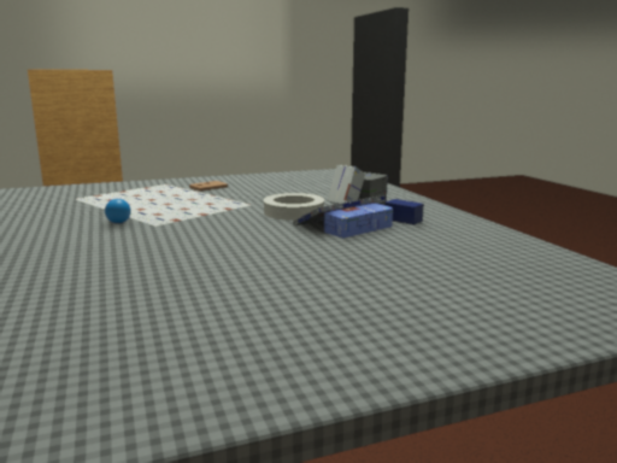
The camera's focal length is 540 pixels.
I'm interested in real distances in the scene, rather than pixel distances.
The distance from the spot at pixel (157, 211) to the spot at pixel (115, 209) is 113 millimetres.
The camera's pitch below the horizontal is 16 degrees.
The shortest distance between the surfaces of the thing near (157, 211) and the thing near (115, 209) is 17 millimetres.
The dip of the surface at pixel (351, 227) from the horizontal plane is 90 degrees.
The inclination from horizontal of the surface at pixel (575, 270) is 0 degrees.
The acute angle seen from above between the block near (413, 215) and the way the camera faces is 51 degrees.
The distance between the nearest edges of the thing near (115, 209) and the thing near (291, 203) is 225 millimetres.
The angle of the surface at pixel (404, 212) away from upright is 0 degrees.
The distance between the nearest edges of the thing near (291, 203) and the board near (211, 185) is 218 millimetres.
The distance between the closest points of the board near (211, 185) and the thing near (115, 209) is 253 millimetres.
